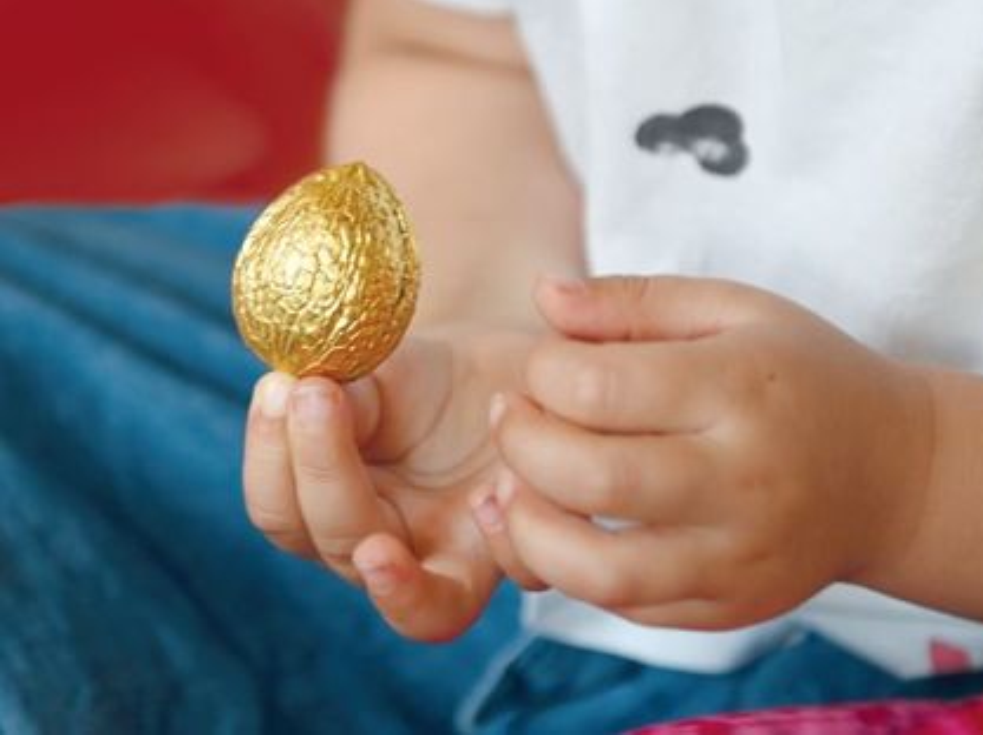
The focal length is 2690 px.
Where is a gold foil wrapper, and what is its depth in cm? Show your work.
Pixel: (328, 276)
Opposite edges: (293, 373), (364, 166)
Span in pixels = sqrt((364 - 293)^2 + (373 - 166)^2) = 219 px
Real span ≈ 4.1 cm
Depth = focal length * real span / span in pixels = 2690 * 4.1 / 219 = 50.4 cm
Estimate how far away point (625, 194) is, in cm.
63.3
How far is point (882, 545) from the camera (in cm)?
52.6
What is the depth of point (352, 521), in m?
0.512
